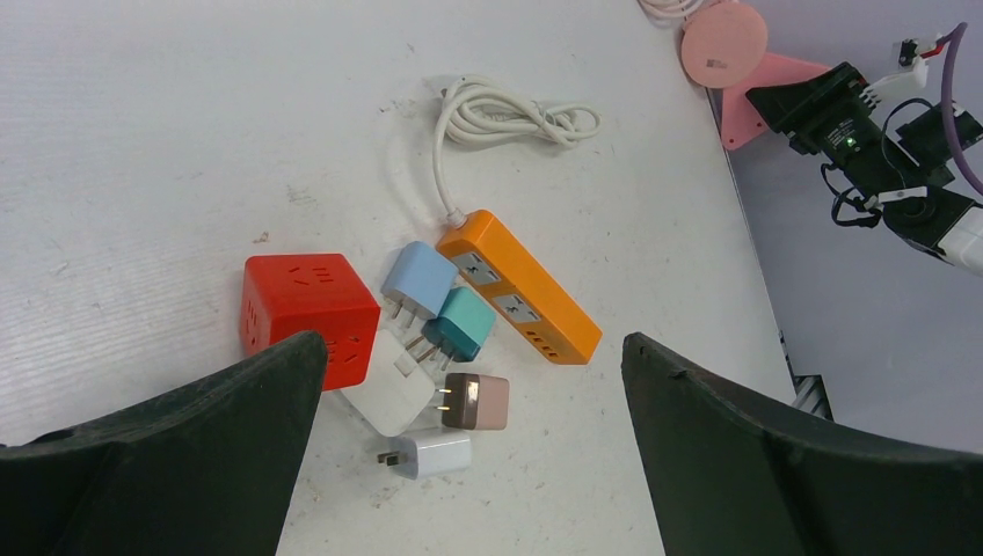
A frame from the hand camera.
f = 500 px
longest dimension the orange power strip -> Around 0.157 m
Is the white block nearer to the camera than the red cube socket, or the other way round? -> The red cube socket
